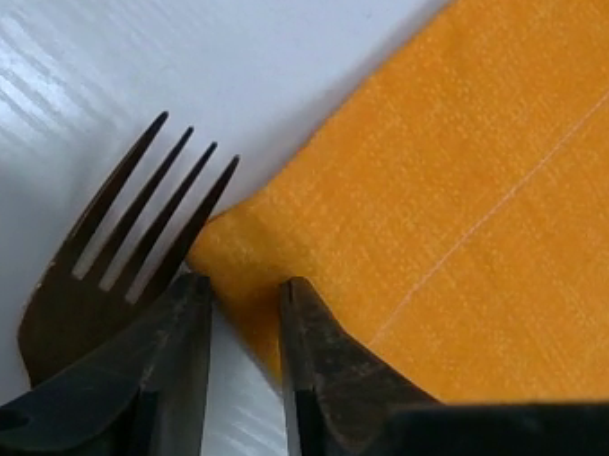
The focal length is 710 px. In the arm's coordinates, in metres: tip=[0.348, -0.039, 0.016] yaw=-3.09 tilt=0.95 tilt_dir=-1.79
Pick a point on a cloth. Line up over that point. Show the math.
Cloth: at (541, 212)
Where the gripper would land: (239, 289)
Offset right in the image ≈ 0.080 m
Offset up in the image ≈ 0.017 m
Image right, in the arm's axes = (cos(yaw), sin(yaw)) = (cos(-3.09), sin(-3.09)) = (-0.999, -0.052)
Image up, in the arm's axes = (-sin(yaw), cos(yaw)) = (0.052, -0.999)
Move = offset right · image right + offset up · image up = 0.080 · (-0.999, -0.052) + 0.017 · (0.052, -0.999) = (-0.079, -0.021) m
Goal = tip + move = (0.348, -0.039) + (-0.079, -0.021) = (0.269, -0.060) m
Distance to move = √((-0.079)² + (-0.021)²) = 0.082 m
Lined up to begin with (within 0.02 m)? 0.082 ≥ 0.02, so no
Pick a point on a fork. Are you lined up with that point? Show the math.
Fork: at (78, 311)
Where the gripper would land: (239, 289)
Offset right in the image ≈ -0.034 m
Offset up in the image ≈ -0.003 m
Image right, in the arm's axes = (cos(yaw), sin(yaw)) = (cos(-3.09), sin(-3.09)) = (-0.999, -0.052)
Image up, in the arm's axes = (-sin(yaw), cos(yaw)) = (0.052, -0.999)
Move = offset right · image right + offset up · image up = -0.034 · (-0.999, -0.052) + (-0.003) · (0.052, -0.999) = (0.034, 0.005) m
Goal = tip + move = (0.348, -0.039) + (0.034, 0.005) = (0.382, -0.034) m
Distance to move = √(0.034² + 0.005²) = 0.034 m
Lined up (within 0.02 m)? 0.034 ≥ 0.02, so no
